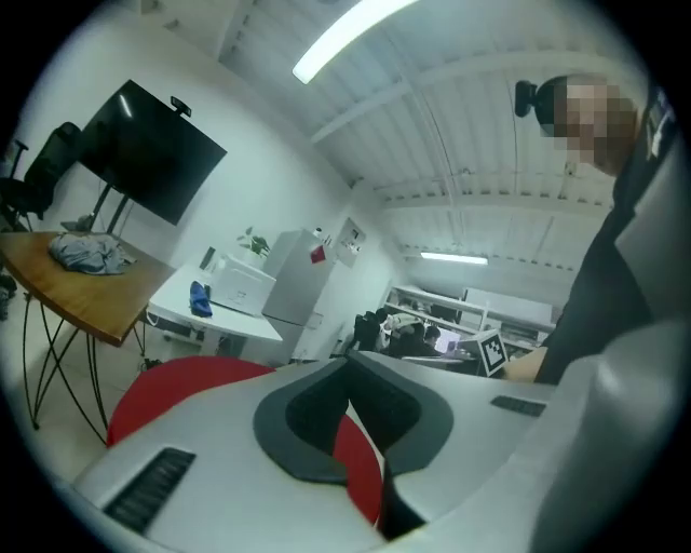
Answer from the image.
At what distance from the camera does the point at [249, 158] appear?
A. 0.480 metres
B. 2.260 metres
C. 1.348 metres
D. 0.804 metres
C.
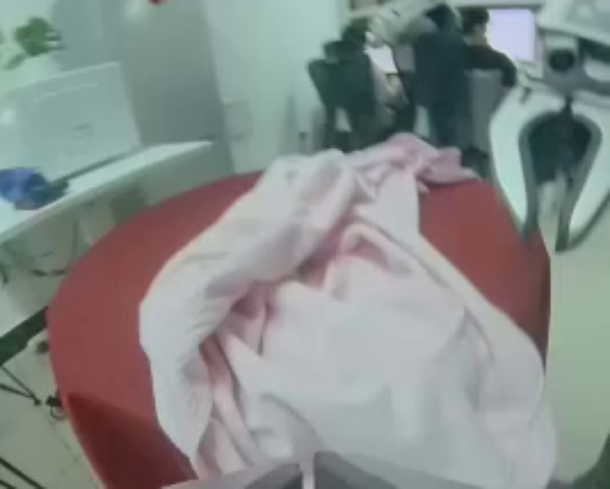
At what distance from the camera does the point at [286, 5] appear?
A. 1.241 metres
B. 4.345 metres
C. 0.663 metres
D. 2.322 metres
D.
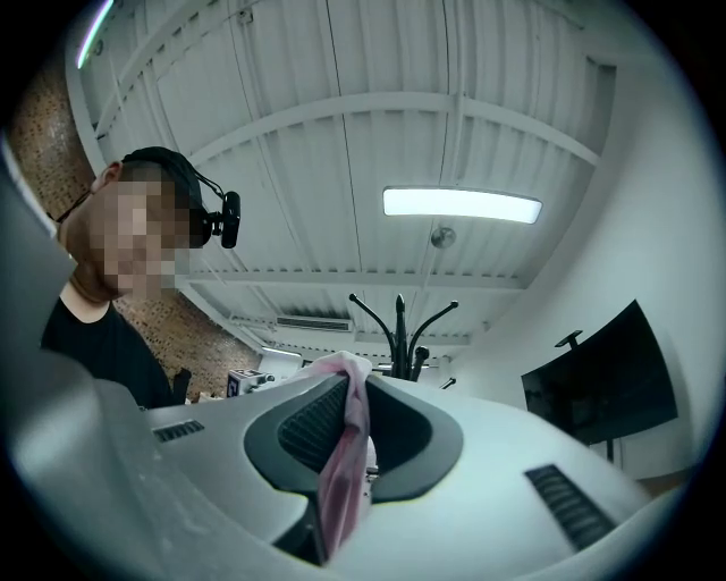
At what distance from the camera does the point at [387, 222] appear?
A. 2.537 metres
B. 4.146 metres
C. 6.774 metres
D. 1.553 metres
D.
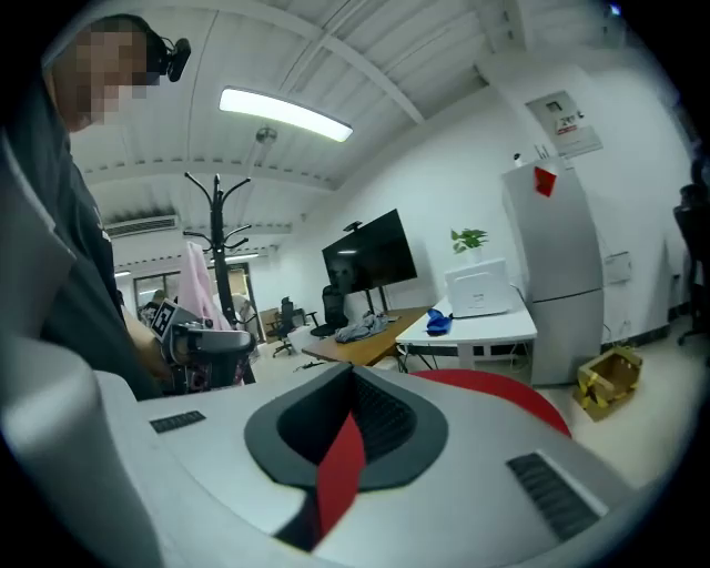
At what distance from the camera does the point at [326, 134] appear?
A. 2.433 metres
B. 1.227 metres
B.
